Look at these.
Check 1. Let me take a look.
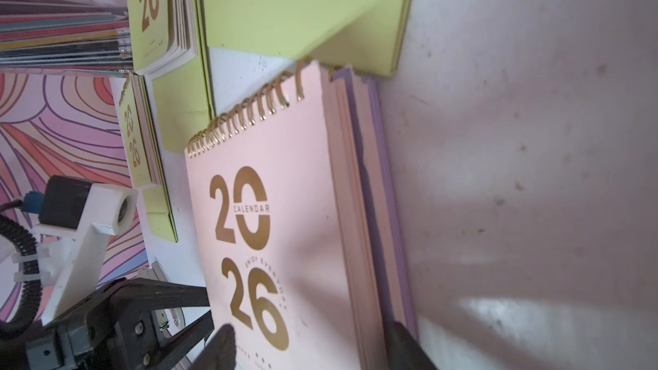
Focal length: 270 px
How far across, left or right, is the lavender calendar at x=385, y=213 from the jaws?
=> Maybe 2.5 centimeters right.
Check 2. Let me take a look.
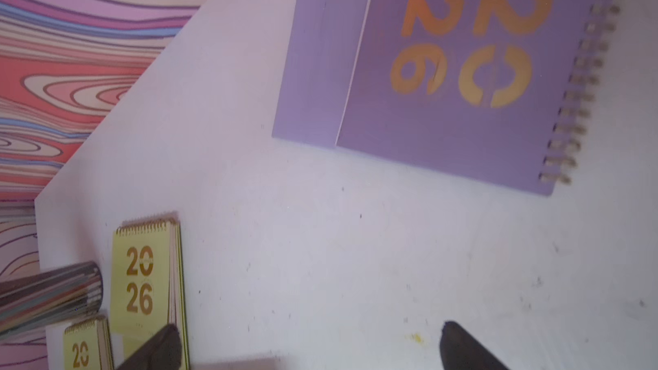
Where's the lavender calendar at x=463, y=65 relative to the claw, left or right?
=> I'm going with right.
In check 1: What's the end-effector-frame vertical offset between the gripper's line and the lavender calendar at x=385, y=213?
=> Move 3.5 centimeters up.
